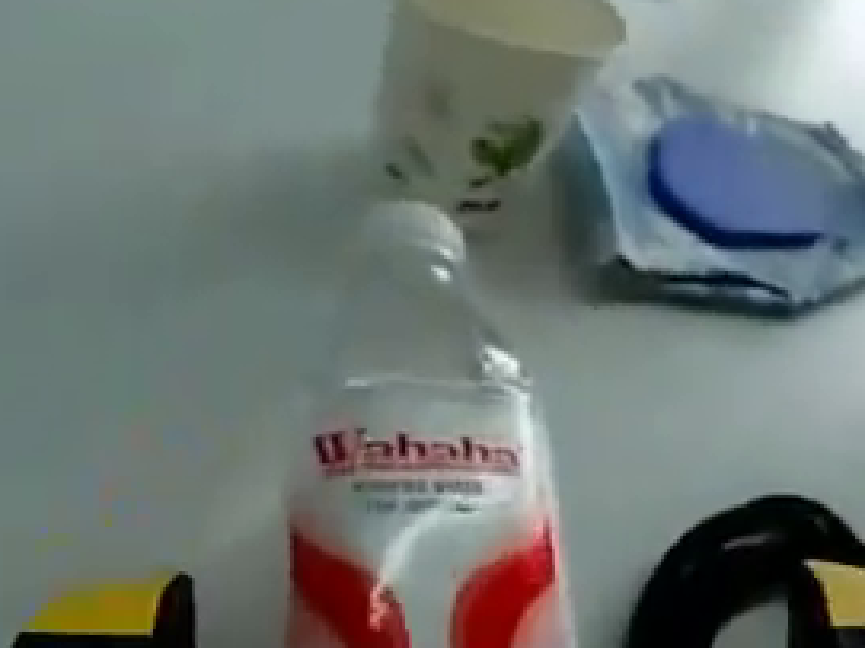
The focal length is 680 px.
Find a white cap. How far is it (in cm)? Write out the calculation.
Position in the image: (416, 225)
Edges: (363, 220), (461, 234)
Apparent size = sqrt((461 - 363)^2 + (234 - 220)^2) = 99 px
Physical size: about 2.5 cm
Depth = focal length * physical size / apparent size = 680 * 2.5 / 99 = 17.2 cm
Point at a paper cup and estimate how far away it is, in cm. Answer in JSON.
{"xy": [493, 49], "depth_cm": 16.2}
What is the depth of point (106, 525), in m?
0.135
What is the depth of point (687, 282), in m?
0.238
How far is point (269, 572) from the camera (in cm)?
14.2
